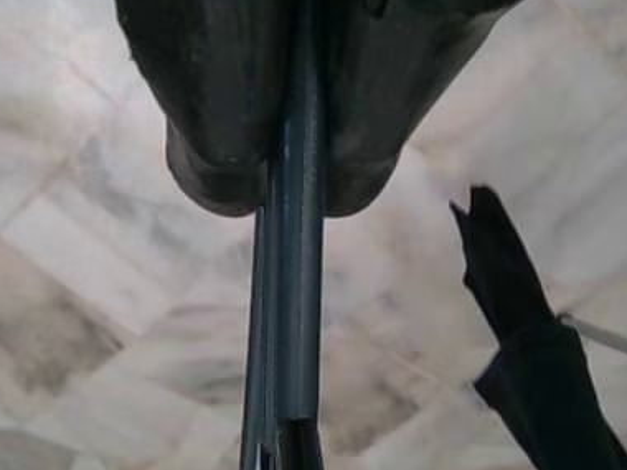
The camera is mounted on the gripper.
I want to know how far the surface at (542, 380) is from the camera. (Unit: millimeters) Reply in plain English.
Approximately 539 millimetres.
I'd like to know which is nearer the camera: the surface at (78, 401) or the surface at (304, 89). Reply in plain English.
The surface at (304, 89), by the look of it.
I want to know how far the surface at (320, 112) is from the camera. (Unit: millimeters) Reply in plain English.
About 75 millimetres from the camera.
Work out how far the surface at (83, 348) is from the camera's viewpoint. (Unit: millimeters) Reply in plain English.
It's roughly 1106 millimetres from the lens.
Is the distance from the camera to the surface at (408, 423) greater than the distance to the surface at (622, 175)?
yep
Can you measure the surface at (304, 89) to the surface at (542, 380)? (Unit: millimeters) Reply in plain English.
approx 519 millimetres
